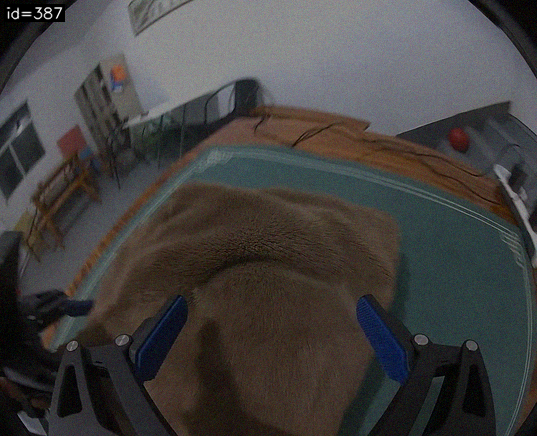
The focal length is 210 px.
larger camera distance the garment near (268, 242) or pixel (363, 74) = Pixel (363, 74)
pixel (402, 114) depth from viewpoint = 1.226 m
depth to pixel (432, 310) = 0.155 m
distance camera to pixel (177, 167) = 0.409 m
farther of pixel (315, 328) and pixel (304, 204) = Pixel (304, 204)
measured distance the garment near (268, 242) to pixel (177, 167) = 0.380 m
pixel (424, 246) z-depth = 0.204 m
